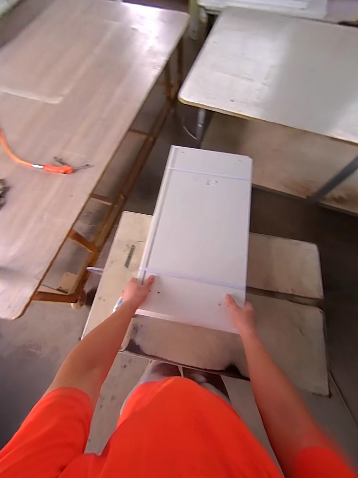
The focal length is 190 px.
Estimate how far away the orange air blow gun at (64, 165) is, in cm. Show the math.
Endpoints: (32, 165), (91, 167)
True size ≈ 31.8 cm
Size in the image = √((91 − 32)² + (167 − 165)²) = 59 px
Distance = focal length × true size / size in the image = 190 × 31.8 / 59 = 102.4 cm
